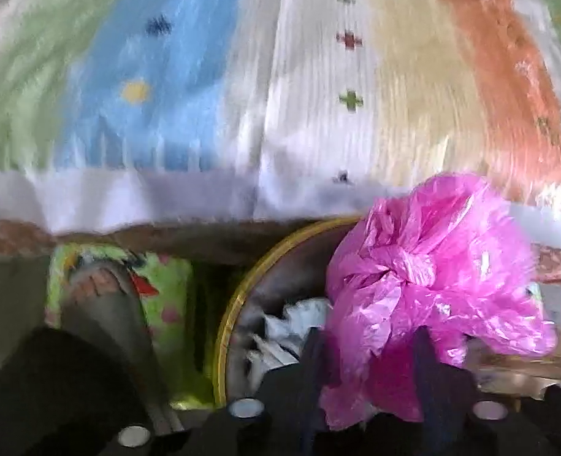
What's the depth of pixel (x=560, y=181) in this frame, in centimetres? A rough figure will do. About 26 cm from the camera.
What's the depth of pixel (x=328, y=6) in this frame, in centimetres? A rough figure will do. About 27 cm from the camera.
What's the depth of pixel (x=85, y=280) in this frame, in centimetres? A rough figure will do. About 45 cm from the camera.
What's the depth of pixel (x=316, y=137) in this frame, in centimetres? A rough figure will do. About 24 cm from the camera.
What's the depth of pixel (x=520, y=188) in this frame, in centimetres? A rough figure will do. About 26 cm from the camera.
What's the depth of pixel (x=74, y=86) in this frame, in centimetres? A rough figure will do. About 22 cm from the camera.
